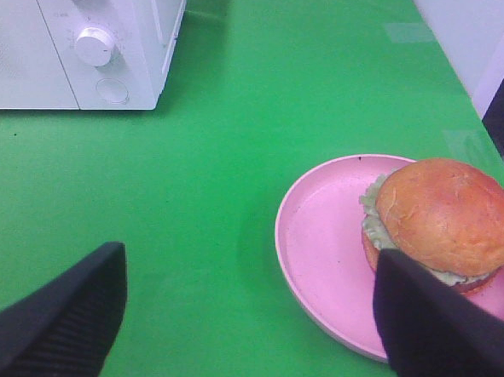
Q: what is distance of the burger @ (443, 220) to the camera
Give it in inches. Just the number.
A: 12.5
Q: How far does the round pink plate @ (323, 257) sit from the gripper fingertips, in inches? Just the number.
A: 11.5
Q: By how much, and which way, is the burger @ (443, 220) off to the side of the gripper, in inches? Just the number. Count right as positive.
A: 5.6
